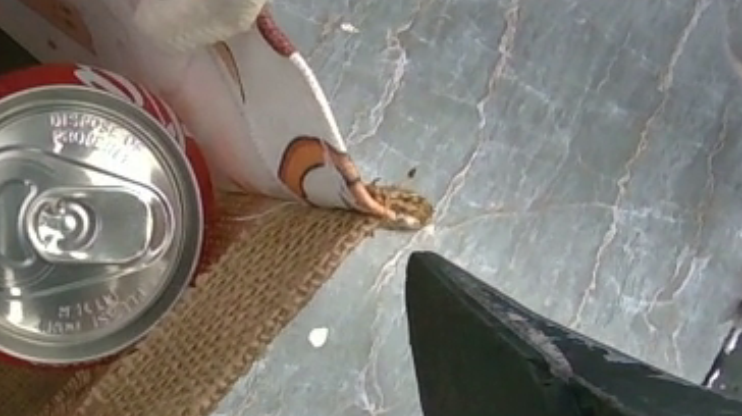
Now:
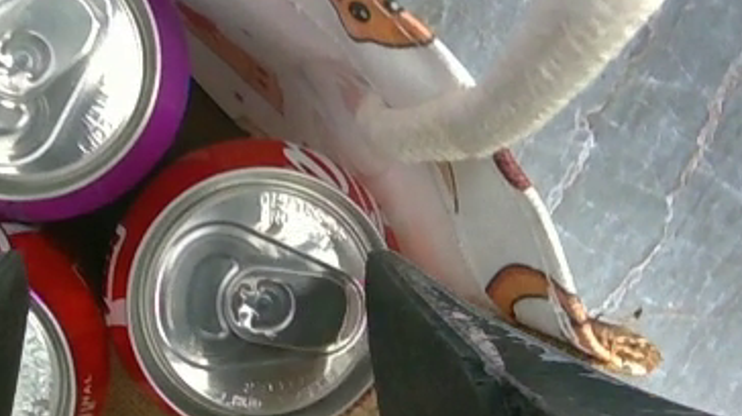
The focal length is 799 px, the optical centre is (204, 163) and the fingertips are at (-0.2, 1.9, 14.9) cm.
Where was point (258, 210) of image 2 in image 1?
[49, 131]
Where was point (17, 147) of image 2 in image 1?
out of view
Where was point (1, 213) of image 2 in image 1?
out of view
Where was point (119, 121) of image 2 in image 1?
out of view
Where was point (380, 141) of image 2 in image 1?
[156, 33]
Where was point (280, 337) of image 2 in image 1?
[88, 255]
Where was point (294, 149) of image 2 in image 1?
[86, 70]
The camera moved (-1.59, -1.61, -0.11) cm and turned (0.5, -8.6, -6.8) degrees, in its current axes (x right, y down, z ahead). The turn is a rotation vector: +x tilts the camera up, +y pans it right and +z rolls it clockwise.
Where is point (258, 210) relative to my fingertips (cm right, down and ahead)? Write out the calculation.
Same point in image 1: (49, 131)
Lens distortion: small
With the camera's turn undone = (49, 131) rotated by (-0.5, 8.6, 6.8) degrees = (175, 128)
Parallax in x = 175 - 258 = -83 px
Pixels from centre = 175 - 204 = -29 px
Depth = (focal length × move right - pixels from centre × move ahead) / parallax = (799 × (-1.59) - (-29) × (-0.11)) / (-83) = (-1270.41 - 3.19) / (-83) = -1273.6 / (-83) = 15.3 cm
Right of the camera = (x - centre x) × depth / focal length = (258 - 204) × 15.3 / 799 = 1.0 cm
Down from the camera = (y - centre y) × depth / focal length = (210 - 163) × 15.3 / 799 = 0.9 cm
Offset = (right, down, depth) - fingertips = (1.0, 0.9, 15.3) - (-0.2, 1.9, 14.9) = (1.2, -1.0, 0.4) cm
Between the fingers? maybe
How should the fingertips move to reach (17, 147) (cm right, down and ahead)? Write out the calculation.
Same point in image 1: out of view, so can't triangulate
Estimated depth ≈ 15.5 cm
Right of the camera = (x - centre x) × depth / focal length = (17 - 204) × 15.5 / 799 = -3.6 cm
Down from the camera = (y - centre y) × depth / focal length = (147 - 163) × 15.5 / 799 = -0.3 cm
Offset = (right, down, depth) - fingertips = (-3.6, -0.3, 15.5) - (-0.2, 1.9, 14.9) = (-3.4, -2.2, 0.6) cm
Between the fingers? no
